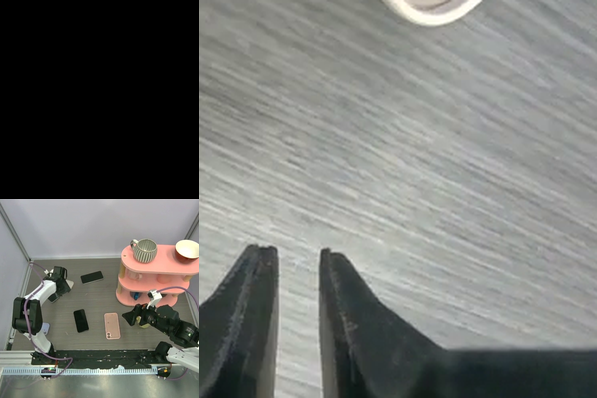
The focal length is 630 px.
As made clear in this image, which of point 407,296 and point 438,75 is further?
point 407,296

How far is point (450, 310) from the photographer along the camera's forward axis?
224 millimetres

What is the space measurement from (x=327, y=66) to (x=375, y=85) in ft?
0.051

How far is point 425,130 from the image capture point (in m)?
0.193

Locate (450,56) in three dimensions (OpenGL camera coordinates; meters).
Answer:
(0.015, 0.042, -0.186)

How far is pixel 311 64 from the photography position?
0.575 ft

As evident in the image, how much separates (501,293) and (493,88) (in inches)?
2.92

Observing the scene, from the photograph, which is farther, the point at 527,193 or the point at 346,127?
the point at 527,193

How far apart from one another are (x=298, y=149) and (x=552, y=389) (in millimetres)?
156

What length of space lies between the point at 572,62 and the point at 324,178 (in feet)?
0.271

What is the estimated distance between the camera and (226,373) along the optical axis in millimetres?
73

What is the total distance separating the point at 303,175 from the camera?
0.618ft

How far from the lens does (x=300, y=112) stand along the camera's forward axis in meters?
0.180

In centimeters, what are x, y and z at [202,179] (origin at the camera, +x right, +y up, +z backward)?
(-5.8, 0.6, -18.0)

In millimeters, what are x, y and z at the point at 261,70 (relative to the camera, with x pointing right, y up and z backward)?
(-38, 36, -172)

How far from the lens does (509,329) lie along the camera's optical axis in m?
0.235

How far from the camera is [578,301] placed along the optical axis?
238 millimetres

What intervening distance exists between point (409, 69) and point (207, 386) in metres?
0.134

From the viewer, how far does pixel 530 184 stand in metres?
0.212

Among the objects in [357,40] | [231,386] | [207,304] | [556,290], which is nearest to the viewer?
[231,386]

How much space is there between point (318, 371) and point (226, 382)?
0.157 metres

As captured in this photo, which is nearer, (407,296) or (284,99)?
(284,99)

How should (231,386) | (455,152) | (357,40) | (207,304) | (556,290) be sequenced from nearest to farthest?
(231,386) < (207,304) < (357,40) < (455,152) < (556,290)
